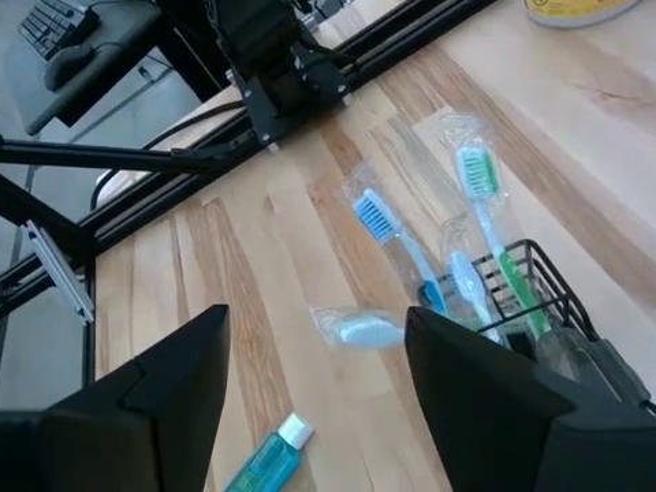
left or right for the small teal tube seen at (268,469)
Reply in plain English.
In this image, the small teal tube seen at (268,469) sits on the gripper's left.

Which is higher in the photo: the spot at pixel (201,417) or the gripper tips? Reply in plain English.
In the photo, the gripper tips appear higher than the spot at pixel (201,417).

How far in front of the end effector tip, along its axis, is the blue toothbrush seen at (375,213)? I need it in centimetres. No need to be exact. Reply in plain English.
Moving straight along its axis, the tool tip reaches the level of the blue toothbrush seen at (375,213) after 14 cm.

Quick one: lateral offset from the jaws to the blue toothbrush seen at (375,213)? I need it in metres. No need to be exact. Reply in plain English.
The side-to-side move that centers the gripper on the blue toothbrush seen at (375,213) is 0.04 m right.

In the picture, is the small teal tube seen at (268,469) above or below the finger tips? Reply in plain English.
The small teal tube seen at (268,469) appears below the finger tips in the picture.

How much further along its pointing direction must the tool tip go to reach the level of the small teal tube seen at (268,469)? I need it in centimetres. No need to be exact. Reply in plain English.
Looking down the gripper's axis, the fingertips are behind the small teal tube seen at (268,469) by 17 cm.

